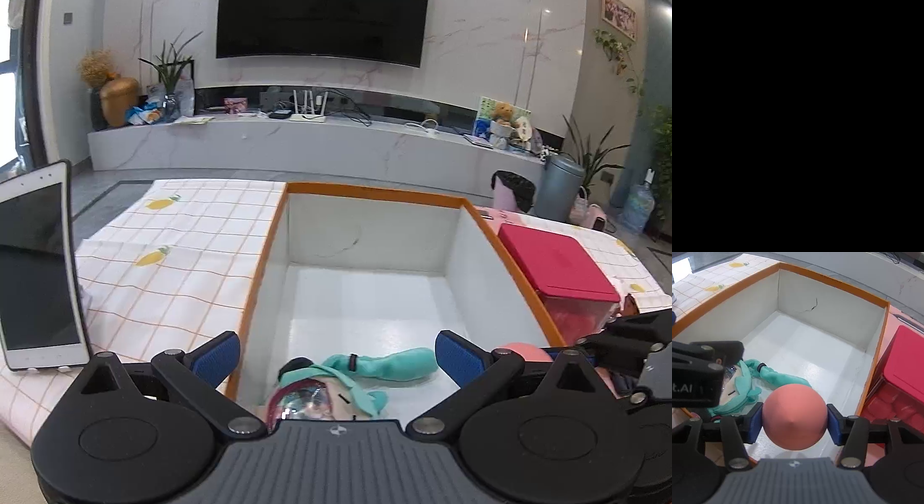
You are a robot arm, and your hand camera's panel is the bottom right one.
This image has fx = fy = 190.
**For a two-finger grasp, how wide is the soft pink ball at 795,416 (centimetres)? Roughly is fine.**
approx. 4 cm

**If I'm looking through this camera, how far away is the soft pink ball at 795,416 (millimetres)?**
approx. 105 mm

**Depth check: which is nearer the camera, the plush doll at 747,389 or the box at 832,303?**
the plush doll

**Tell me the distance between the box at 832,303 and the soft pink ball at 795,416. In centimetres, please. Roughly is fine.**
approx. 26 cm

